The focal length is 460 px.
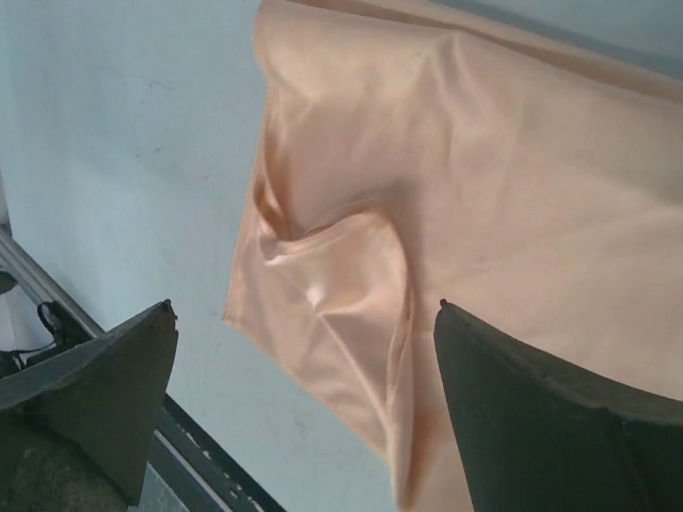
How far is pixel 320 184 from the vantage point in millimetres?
259

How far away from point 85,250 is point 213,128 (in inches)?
11.16

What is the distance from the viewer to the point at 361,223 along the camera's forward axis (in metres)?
0.243

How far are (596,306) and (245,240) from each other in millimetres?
211

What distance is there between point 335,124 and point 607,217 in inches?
5.17

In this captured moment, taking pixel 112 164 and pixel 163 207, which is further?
pixel 112 164

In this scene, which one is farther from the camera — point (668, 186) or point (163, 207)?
point (163, 207)

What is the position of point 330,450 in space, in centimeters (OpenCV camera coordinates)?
(-0.8, 13.9, 32.7)

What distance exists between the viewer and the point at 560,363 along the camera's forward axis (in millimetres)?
97

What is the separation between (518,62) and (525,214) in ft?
0.198

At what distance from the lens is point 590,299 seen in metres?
0.192

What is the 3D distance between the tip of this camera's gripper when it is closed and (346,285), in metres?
0.119

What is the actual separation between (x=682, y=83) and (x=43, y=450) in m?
0.201

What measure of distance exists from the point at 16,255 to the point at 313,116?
2.028 ft

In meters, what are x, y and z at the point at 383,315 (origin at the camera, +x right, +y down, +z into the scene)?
(0.023, 0.033, 0.258)

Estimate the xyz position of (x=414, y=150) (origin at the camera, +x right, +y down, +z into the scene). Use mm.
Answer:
(34, -49, 218)

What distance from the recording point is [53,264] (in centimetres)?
56.3

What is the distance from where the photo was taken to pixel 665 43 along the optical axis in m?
0.156

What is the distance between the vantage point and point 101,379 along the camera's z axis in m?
0.090

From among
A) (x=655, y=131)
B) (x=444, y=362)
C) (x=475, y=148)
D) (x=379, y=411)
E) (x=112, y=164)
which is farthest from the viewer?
(x=112, y=164)

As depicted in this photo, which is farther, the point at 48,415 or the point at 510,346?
the point at 510,346

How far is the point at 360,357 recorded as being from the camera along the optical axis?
0.918 feet

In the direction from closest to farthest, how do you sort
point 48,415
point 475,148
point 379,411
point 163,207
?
point 48,415, point 475,148, point 379,411, point 163,207

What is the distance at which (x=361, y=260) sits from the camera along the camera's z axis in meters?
0.254

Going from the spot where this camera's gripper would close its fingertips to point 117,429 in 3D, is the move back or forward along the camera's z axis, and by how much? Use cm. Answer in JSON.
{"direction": "back", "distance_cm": 5.1}

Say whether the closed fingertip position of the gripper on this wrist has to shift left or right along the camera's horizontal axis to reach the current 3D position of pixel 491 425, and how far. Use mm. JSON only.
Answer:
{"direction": "right", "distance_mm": 46}

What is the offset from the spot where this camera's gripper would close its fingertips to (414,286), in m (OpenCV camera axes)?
(0.050, -0.001, 0.093)
